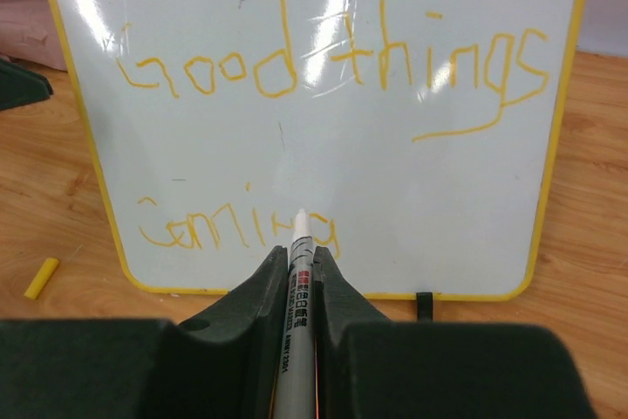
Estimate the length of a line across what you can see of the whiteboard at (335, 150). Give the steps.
True size ≈ 34.4 cm
Opposite edges: (92, 150), (554, 150)
Size in pixels = 554 − 92 = 462 px
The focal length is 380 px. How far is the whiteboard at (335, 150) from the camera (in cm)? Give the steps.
Depth = focal length × true size / size in pixels = 380 × 34.4 / 462 = 28.3 cm
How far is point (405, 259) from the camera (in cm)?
29.9
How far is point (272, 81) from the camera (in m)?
0.26
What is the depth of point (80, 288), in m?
0.37
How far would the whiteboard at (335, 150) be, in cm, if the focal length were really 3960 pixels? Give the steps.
Depth = focal length × true size / size in pixels = 3960 × 34.4 / 462 = 294.9 cm
